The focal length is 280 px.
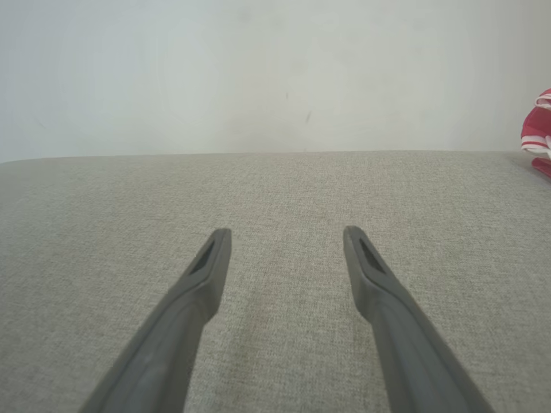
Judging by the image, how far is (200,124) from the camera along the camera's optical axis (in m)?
0.536

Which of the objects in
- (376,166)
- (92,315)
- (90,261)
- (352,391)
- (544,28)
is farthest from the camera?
(544,28)

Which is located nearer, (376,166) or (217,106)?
(376,166)

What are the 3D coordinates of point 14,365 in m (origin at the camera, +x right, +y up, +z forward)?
(-0.125, -0.076, 0.133)

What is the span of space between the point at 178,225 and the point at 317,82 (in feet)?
1.126

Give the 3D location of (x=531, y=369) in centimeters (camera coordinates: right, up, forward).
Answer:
(10.4, -6.6, 9.8)

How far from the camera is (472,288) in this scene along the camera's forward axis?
13.3 centimetres

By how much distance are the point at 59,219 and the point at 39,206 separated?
4.5 cm

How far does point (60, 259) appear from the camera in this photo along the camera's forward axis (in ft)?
0.637

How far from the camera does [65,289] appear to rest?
0.170 meters

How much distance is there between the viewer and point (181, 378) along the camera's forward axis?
0.064m

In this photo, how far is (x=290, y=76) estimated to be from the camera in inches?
17.92

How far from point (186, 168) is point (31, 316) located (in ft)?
0.606

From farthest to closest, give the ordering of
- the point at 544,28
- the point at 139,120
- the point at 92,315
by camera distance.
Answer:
the point at 139,120, the point at 544,28, the point at 92,315

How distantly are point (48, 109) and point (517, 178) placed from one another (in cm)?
78.8

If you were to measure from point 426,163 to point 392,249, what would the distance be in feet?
0.482

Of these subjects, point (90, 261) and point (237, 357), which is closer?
point (237, 357)

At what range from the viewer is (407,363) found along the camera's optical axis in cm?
5.8

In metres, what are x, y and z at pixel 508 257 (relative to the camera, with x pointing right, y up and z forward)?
(0.133, -0.029, 0.146)

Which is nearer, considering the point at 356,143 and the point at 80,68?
the point at 356,143

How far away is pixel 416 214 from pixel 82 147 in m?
0.682

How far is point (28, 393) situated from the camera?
0.394ft

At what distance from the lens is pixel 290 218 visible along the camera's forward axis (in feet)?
0.664
